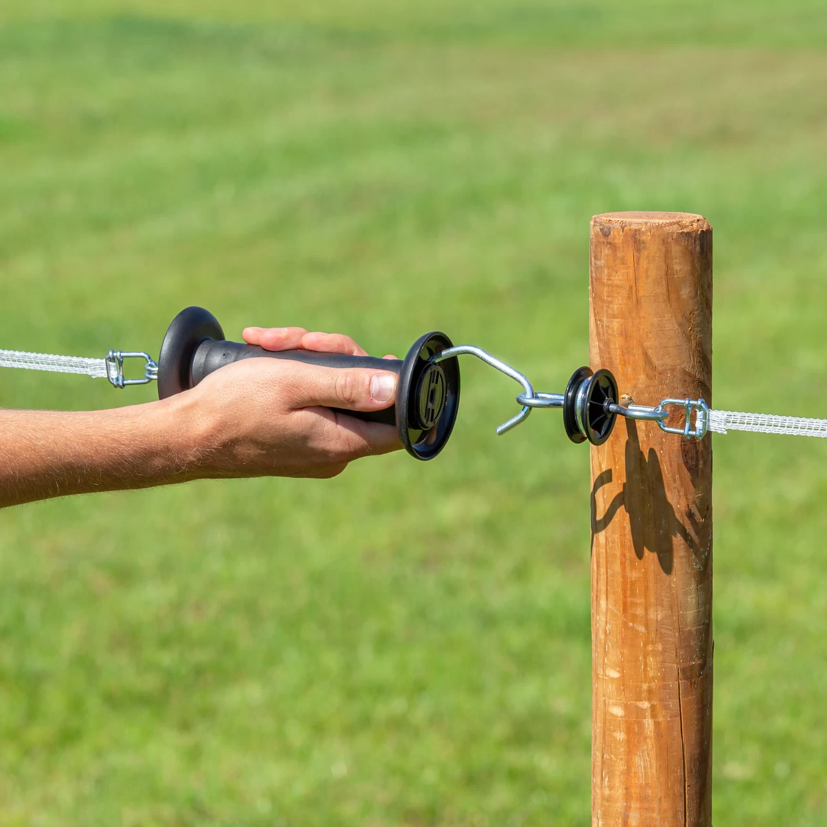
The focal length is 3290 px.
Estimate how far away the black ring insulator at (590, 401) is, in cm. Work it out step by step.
Edge pixels: (590, 368), (590, 442)
Actual span: about 3.5 cm
Apparent span = 442 - 368 = 74 px
Depth = focal length * actual span / apparent span = 3290 * 3.5 / 74 = 155.6 cm
